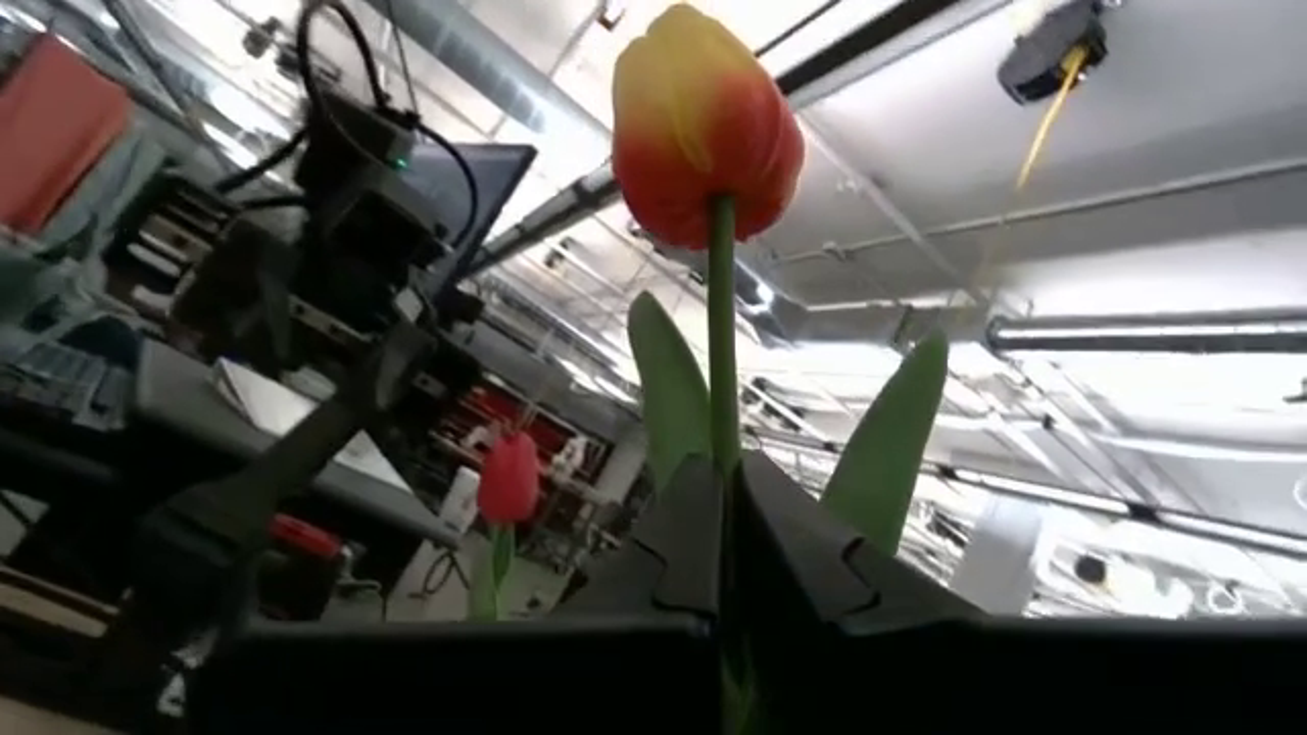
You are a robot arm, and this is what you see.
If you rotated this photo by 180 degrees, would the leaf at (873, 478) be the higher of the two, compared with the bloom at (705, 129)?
yes
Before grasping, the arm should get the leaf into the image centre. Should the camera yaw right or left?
right
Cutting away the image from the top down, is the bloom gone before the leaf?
yes
